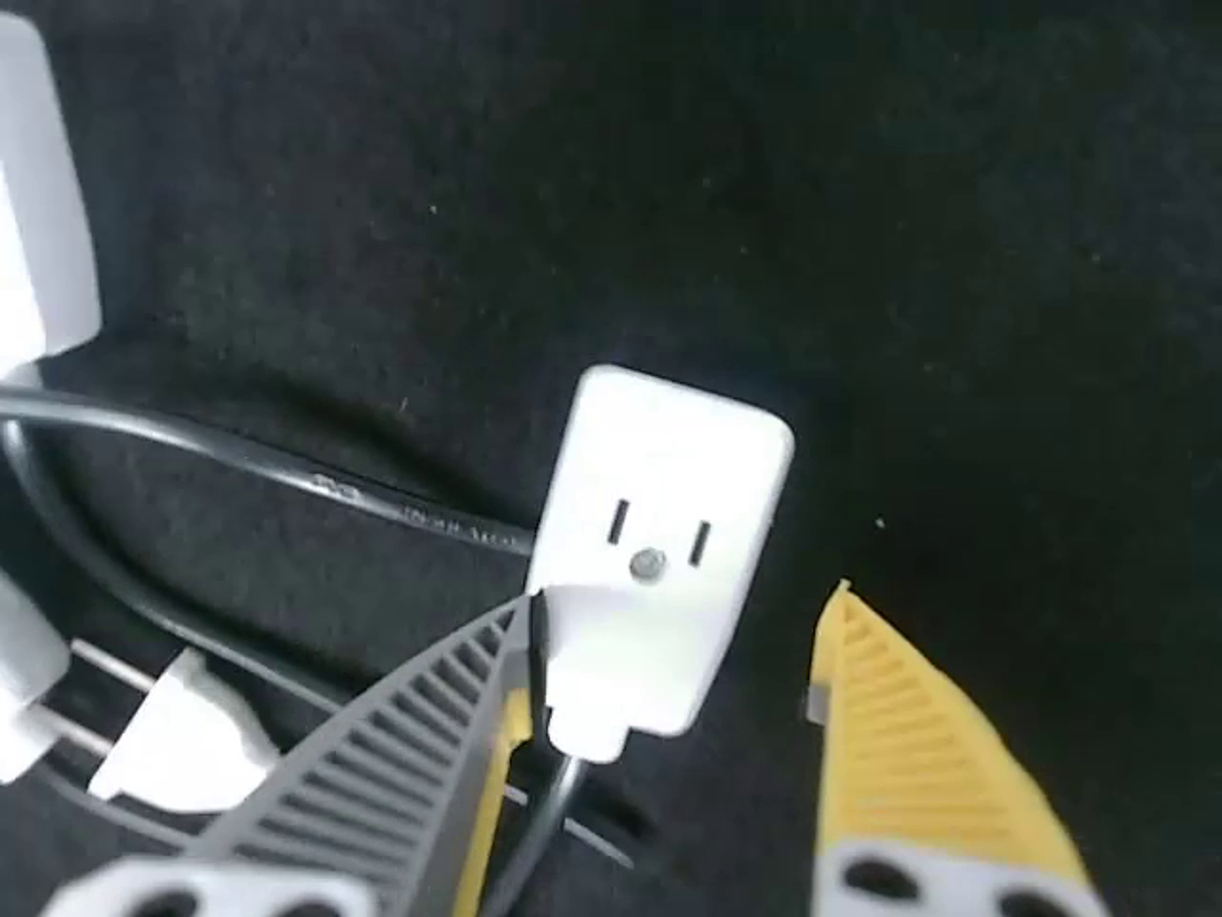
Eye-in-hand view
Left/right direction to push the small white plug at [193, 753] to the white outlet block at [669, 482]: right.
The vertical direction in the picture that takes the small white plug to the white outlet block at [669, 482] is up.
